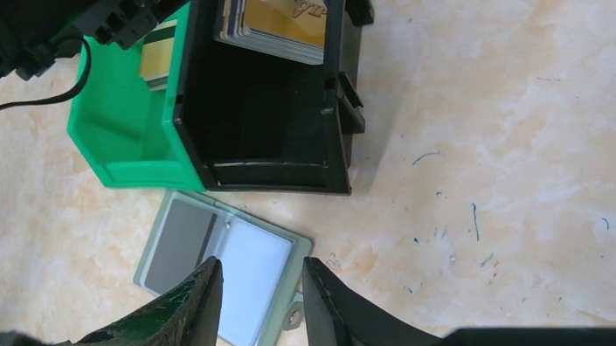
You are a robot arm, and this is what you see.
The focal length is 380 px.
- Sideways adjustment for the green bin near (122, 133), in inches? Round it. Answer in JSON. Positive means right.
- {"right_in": -5}
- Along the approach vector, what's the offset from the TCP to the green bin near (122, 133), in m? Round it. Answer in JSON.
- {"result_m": 0.21}
